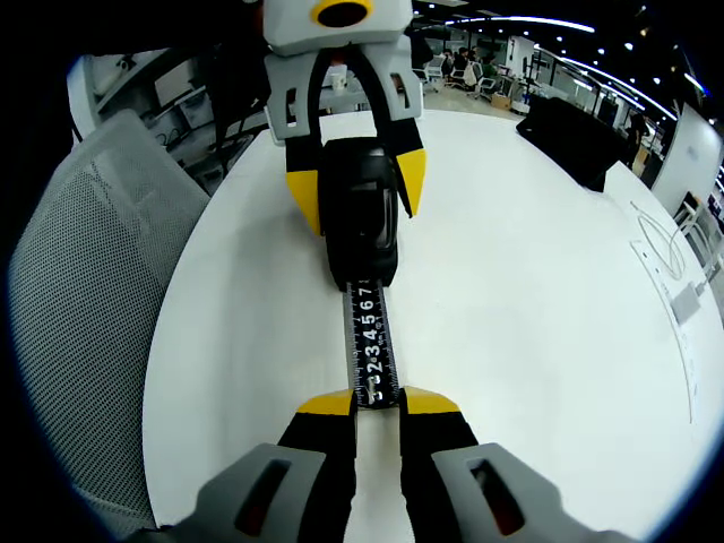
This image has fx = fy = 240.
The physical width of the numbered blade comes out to 23 millimetres.
